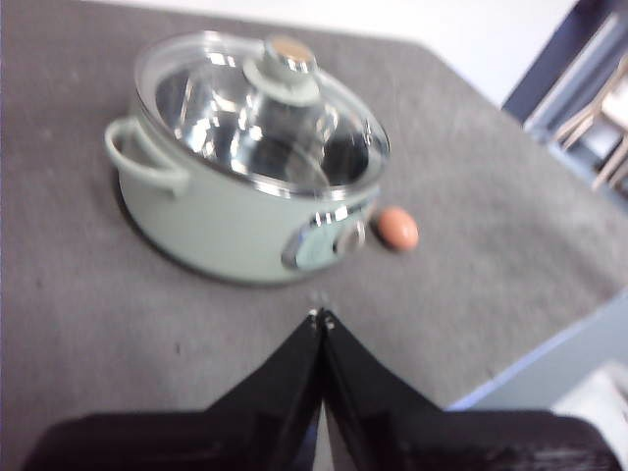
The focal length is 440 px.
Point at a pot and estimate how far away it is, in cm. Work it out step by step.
Location: (211, 211)
Endpoints: (208, 275), (279, 36)
Apparent size = √((279 - 208)² + (275 - 36)²) = 249 px
Physical size ≈ 21.6 cm
Depth = focal length × physical size / apparent size = 440 × 21.6 / 249 = 38.2 cm
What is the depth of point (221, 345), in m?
0.382
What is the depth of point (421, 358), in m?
0.455
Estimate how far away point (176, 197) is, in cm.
35.2
